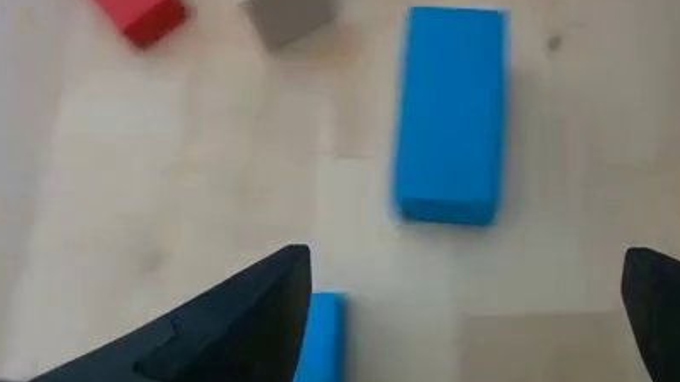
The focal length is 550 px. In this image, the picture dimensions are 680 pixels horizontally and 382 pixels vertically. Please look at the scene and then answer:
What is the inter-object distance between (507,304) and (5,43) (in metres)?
0.192

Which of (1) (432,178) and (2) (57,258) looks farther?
(2) (57,258)

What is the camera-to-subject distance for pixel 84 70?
0.661 ft

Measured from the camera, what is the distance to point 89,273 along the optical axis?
18.1 centimetres

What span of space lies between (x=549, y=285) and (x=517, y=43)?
0.262ft

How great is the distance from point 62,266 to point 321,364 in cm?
9.0

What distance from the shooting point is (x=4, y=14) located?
21.4 cm

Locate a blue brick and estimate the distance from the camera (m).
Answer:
(450, 111), 0.144 m

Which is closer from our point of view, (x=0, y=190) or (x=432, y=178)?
(x=432, y=178)

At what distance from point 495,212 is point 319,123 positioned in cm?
6.5

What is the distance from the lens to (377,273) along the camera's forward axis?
0.541ft

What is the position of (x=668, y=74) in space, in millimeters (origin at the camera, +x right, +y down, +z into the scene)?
(106, -38, 164)

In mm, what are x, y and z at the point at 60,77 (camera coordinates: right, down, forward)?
(-94, -39, 202)

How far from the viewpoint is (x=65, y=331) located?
17.7 cm

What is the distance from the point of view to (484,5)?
18.2cm

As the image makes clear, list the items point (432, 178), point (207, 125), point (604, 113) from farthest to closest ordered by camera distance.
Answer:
point (207, 125), point (604, 113), point (432, 178)

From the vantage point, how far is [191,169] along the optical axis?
18.4 centimetres

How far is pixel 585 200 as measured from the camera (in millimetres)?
159
